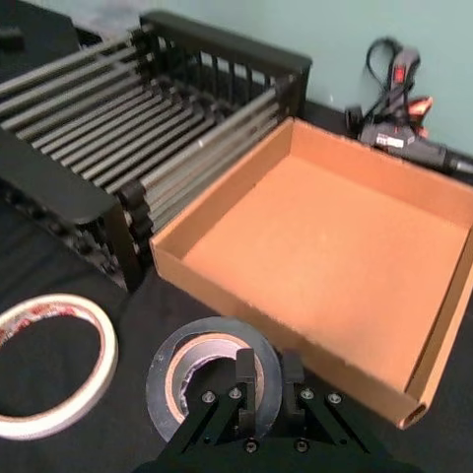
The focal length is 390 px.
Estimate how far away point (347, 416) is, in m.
0.147
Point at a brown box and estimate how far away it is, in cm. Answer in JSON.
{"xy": [331, 228], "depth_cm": 33.9}
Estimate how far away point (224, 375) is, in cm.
24.5
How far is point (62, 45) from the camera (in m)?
0.583
